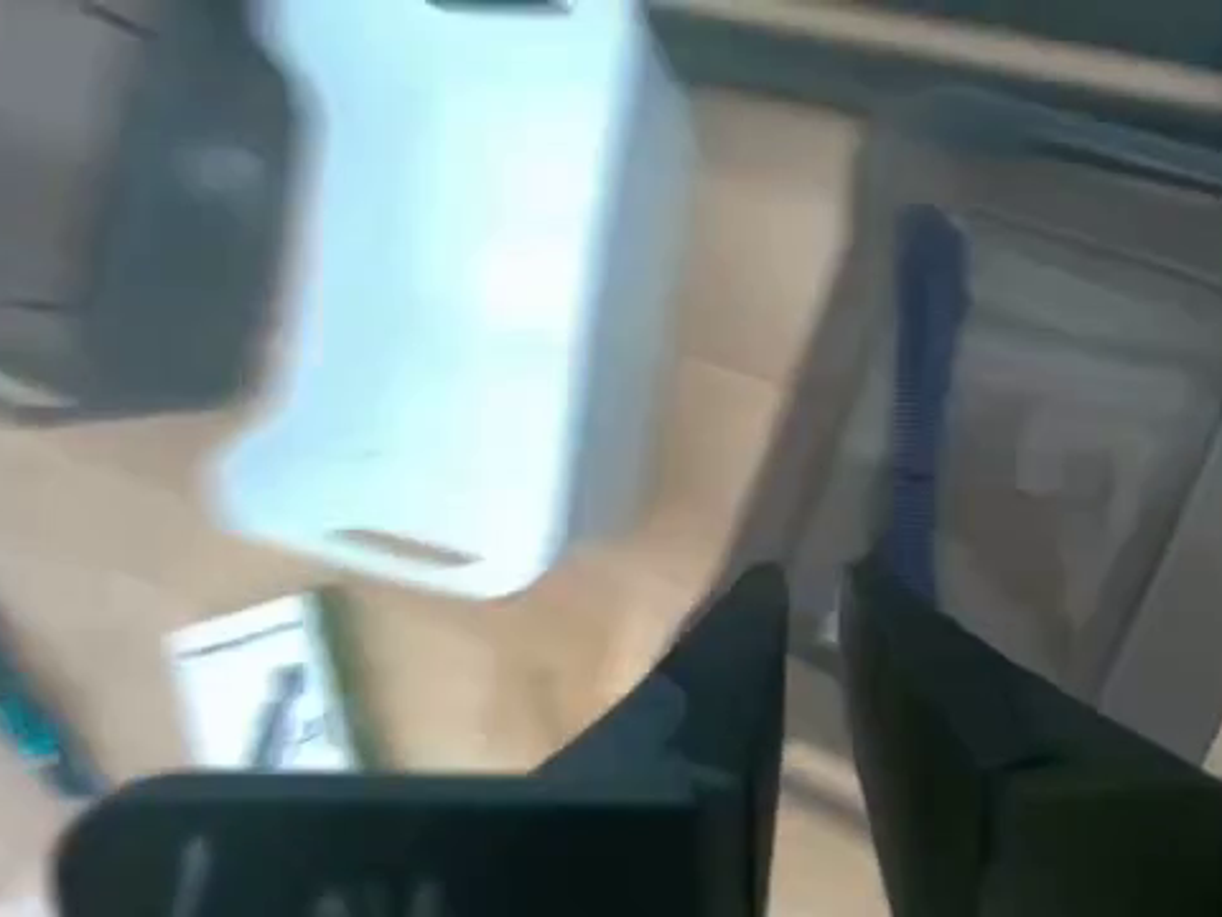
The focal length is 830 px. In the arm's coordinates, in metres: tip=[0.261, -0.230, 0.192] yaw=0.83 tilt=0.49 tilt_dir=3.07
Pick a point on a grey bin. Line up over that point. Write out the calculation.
Grey bin: pixel (1197, 289)
Where the gripper would land: (936, 522)
Error right in the picture ≈ 0.086 m
Error up in the picture ≈ 0.078 m
Picture right, in the arm's axes = (cos(yaw), sin(yaw)) = (cos(0.83), sin(0.83)) = (0.675, 0.738)
Picture up, in the arm's axes = (-sin(yaw), cos(yaw)) = (-0.738, 0.675)
Move = error right × picture right + error up × picture up = 0.086 × (0.675, 0.738) + 0.078 × (-0.738, 0.675) = (0.000, 0.116) m
Target = tip + move = (0.261, -0.230) + (0.000, 0.116) = (0.261, -0.114) m
Length of the move = √(0.000² + 0.116²) = 0.116 m
Already lined up (within 0.02 m)? 0.116 ≥ 0.02, so no
